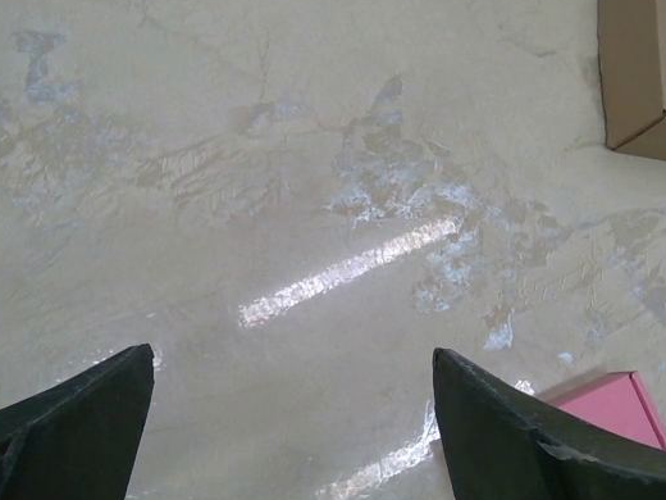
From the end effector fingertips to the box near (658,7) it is 373 millimeters.
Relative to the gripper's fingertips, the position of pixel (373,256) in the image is higher.
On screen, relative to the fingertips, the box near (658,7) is higher.
